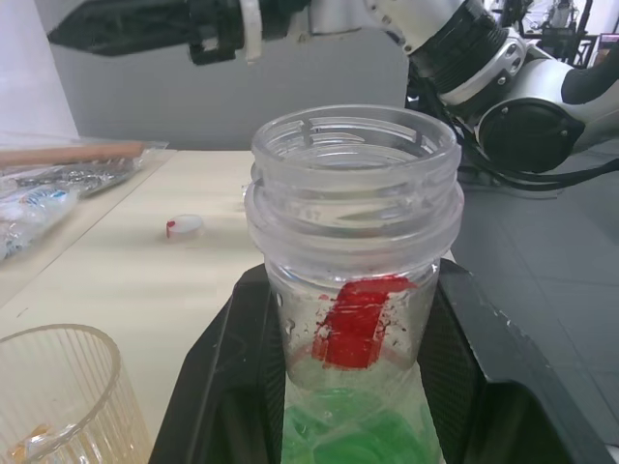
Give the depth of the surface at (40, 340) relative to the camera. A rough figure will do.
The depth is 6 in.
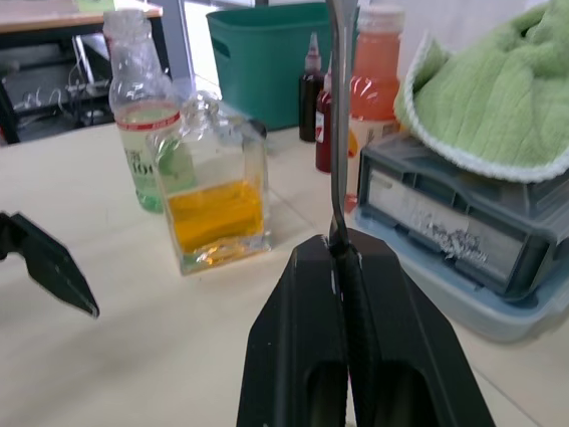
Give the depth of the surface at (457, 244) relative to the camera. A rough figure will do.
The depth is 12 in.
